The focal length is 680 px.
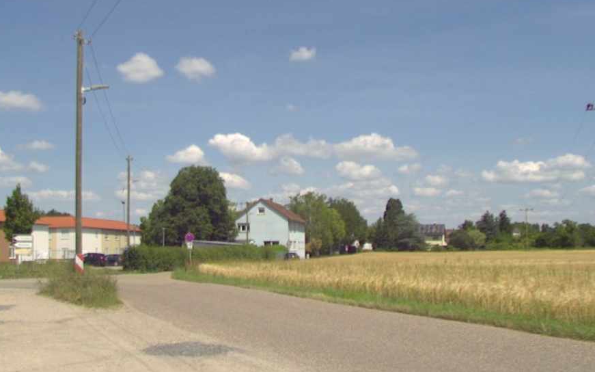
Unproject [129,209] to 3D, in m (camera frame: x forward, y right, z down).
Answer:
(54.43, -13.74, 1.82)

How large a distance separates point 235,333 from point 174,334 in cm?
103

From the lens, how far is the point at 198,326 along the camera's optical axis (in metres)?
12.4

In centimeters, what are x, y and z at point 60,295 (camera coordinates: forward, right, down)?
(1913, -693, 308)

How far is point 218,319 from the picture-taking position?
1348 cm

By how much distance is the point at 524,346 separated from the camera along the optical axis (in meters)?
9.53

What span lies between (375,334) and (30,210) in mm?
43161

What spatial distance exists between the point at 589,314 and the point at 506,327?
1.71 m

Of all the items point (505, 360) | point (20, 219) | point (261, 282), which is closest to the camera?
point (505, 360)

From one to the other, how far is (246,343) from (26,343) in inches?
148

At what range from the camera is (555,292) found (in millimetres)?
13500

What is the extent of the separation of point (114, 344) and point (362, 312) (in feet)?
19.3

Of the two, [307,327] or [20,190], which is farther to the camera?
[20,190]

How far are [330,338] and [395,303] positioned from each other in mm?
5360

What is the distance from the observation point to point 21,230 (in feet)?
154

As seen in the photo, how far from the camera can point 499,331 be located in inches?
444

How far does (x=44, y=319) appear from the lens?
14547 millimetres

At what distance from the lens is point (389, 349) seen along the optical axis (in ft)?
30.6

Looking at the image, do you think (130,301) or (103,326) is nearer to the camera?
(103,326)

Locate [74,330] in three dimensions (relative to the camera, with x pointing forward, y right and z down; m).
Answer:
(12.58, -4.31, 2.70)

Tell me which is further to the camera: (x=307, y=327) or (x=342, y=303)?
(x=342, y=303)

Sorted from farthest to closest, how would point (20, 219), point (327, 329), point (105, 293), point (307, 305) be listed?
1. point (20, 219)
2. point (105, 293)
3. point (307, 305)
4. point (327, 329)

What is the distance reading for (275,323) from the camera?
12.6m
